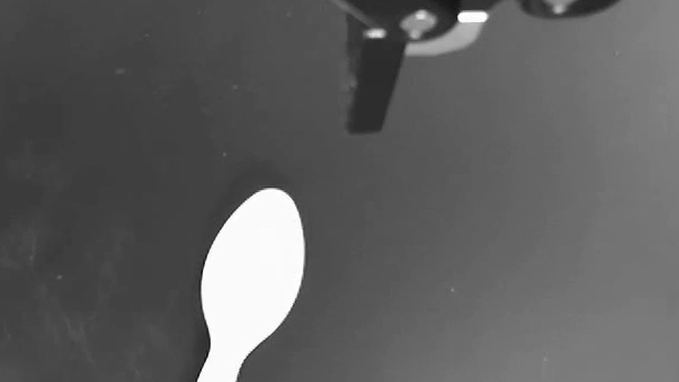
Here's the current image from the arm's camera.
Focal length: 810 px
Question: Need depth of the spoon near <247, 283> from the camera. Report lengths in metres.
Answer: 0.265

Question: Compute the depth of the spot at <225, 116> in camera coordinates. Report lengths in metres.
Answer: 0.300

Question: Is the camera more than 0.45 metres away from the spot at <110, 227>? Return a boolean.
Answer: false

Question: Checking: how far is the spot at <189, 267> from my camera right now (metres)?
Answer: 0.276

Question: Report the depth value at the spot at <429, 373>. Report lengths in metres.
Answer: 0.265

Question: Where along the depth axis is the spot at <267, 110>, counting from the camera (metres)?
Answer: 0.301

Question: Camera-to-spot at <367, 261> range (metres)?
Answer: 0.279

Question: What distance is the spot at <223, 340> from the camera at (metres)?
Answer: 0.259

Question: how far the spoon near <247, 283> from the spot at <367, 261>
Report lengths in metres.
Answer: 0.043

